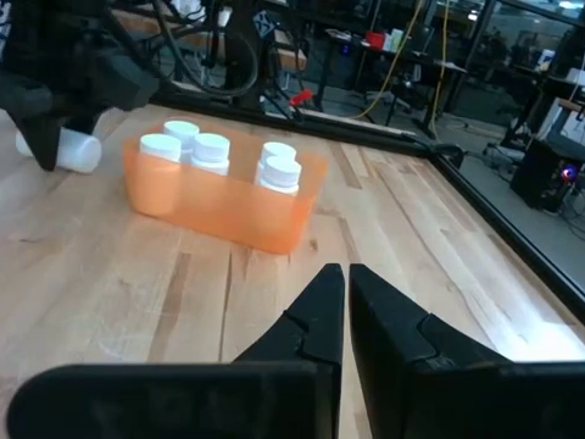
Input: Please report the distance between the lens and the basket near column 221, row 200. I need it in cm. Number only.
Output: 36.3
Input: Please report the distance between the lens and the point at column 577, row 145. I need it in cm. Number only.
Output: 308.6
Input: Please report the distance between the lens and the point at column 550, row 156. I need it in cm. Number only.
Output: 297.5
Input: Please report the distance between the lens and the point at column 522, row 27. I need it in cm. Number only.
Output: 386.0
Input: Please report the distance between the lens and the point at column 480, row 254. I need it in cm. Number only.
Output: 47.1
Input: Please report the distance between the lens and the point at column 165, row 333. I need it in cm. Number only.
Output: 27.6
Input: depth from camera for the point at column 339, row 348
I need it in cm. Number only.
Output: 6.3
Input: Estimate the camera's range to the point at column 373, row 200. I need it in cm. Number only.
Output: 54.0
